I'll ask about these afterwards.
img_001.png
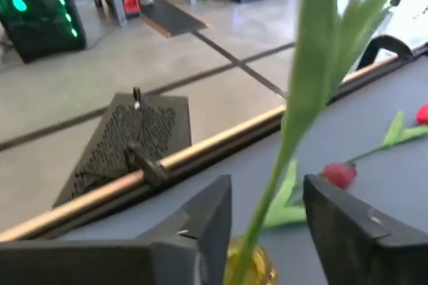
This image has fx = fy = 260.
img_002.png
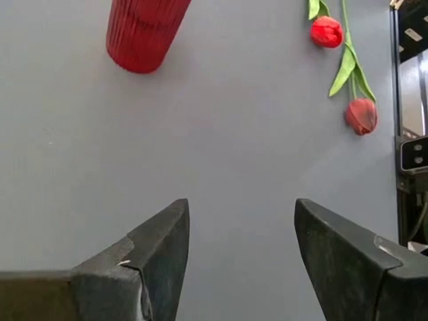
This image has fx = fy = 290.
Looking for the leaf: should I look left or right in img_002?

Right.

